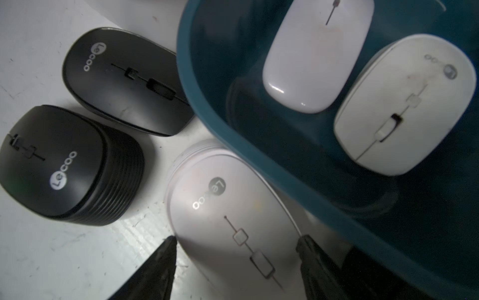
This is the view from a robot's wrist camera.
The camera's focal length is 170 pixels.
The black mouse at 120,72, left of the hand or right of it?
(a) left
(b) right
(a)
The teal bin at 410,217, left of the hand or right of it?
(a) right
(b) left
(a)
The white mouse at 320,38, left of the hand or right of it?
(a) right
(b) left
(a)
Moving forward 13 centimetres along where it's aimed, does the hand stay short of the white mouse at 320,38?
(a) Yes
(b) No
(b)
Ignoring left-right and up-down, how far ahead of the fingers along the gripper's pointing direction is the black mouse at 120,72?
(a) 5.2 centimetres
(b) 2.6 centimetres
(a)
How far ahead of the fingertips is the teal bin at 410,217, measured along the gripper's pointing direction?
1.2 centimetres.
